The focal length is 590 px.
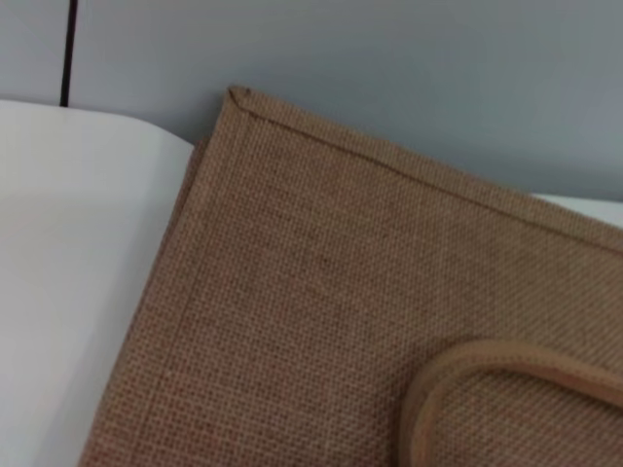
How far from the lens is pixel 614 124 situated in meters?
0.506

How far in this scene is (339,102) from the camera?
0.481 metres

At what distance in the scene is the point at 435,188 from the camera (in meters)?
0.475

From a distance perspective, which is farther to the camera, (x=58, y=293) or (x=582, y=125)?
(x=582, y=125)

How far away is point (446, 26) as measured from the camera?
430 millimetres

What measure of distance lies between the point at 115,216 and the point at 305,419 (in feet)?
0.644

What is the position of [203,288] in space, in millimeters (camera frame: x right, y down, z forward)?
(-67, 35, 391)

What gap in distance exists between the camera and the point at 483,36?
1.433ft

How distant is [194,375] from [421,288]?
0.175 metres

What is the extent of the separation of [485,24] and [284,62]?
0.148m

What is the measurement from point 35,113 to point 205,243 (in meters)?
0.177

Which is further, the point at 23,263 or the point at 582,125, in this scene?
the point at 582,125

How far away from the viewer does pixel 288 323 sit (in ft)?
1.293

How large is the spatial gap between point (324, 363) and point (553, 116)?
288 millimetres

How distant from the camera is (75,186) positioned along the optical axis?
43.3cm

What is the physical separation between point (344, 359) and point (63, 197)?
229mm

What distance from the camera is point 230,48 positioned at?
1.441 feet

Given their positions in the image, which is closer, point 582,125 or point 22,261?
point 22,261

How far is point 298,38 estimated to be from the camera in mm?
435

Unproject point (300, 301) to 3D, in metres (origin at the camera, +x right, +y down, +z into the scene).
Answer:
(-0.003, 0.044, 0.404)

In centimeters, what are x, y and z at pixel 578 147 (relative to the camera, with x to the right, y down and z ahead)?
(24.1, -7.8, 52.6)
